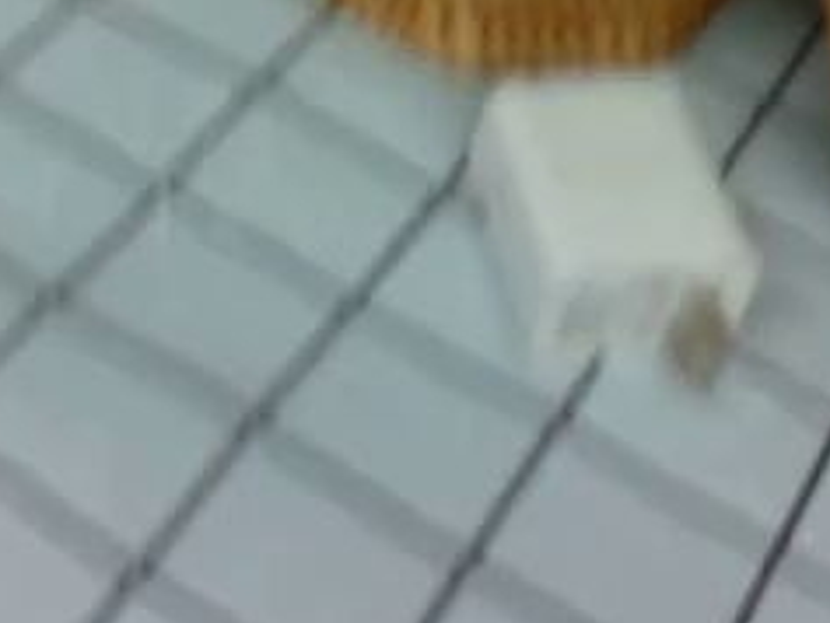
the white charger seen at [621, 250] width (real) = 1.9 inches.
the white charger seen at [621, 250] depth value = 16.7 inches.
